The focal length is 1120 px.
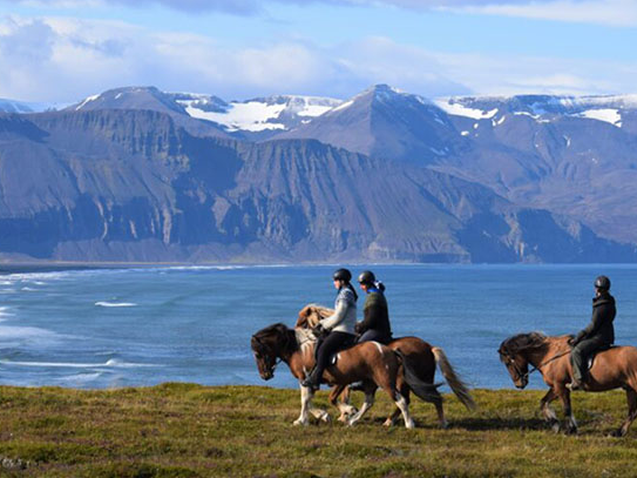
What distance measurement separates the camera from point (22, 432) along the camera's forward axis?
987 inches

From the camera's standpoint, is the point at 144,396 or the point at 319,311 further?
the point at 144,396

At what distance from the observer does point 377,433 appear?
25.8 m

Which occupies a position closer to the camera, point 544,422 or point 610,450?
point 610,450

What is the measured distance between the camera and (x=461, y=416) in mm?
29352

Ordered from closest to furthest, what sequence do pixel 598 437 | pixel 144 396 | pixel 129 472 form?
pixel 129 472 → pixel 598 437 → pixel 144 396

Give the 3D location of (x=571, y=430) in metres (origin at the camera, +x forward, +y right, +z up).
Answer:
(26.20, 5.92, -4.47)

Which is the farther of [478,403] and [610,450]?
[478,403]

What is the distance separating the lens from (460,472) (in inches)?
829

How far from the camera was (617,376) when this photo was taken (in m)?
25.1

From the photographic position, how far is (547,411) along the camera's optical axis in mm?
26685

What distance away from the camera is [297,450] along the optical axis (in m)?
23.6

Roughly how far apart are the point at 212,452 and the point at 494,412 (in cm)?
999

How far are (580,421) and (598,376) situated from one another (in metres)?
3.53

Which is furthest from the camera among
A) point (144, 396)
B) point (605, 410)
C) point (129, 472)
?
point (144, 396)

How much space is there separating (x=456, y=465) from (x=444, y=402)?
10.8m

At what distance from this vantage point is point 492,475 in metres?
21.1

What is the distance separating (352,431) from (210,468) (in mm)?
5494

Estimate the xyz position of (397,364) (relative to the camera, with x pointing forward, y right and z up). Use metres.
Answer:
(26.09, 1.83, -2.93)

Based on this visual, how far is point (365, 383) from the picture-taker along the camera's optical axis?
26.8 metres

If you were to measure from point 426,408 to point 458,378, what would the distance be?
3299mm

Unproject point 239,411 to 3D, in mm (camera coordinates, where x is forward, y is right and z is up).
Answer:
(30128, -2127, -4670)

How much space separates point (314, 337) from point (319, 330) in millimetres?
263
